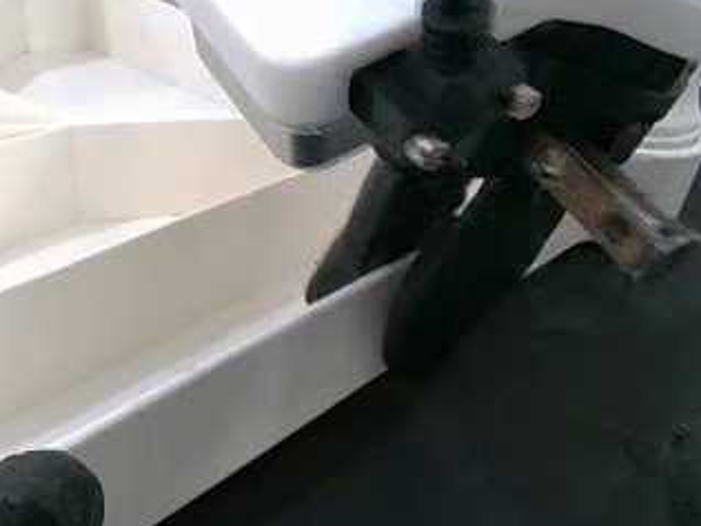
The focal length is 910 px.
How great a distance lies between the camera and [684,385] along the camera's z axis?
0.28 meters

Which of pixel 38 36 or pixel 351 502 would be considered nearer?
pixel 351 502

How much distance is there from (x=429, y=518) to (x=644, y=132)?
0.10 meters

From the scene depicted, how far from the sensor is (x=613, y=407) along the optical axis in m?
0.27

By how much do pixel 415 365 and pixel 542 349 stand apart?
61 mm

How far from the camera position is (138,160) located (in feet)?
0.98

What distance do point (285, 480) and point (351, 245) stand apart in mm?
62

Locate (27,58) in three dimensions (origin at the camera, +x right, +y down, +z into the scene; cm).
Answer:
(-14.9, -9.3, 42.9)

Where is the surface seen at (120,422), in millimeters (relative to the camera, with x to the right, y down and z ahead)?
(-46, 32, 178)

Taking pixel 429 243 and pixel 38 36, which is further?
pixel 38 36

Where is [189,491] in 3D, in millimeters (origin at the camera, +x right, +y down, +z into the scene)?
(-38, 54, 208)

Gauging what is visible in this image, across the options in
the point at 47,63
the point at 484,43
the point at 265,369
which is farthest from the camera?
the point at 47,63

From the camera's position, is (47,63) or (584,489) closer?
(584,489)

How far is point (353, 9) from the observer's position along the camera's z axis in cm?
14.5

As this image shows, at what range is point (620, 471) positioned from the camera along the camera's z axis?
0.803 feet

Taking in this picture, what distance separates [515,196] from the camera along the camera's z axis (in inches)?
7.97

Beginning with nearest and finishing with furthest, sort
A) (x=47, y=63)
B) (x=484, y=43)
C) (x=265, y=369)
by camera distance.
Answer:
(x=484, y=43)
(x=265, y=369)
(x=47, y=63)

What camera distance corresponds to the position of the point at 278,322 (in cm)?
21.1

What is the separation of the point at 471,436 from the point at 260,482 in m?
0.06

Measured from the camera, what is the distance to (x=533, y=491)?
0.23m

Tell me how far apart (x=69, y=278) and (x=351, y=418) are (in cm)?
8.4

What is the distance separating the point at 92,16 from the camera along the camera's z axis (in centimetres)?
43.5

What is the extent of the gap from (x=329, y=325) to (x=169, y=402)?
48 millimetres
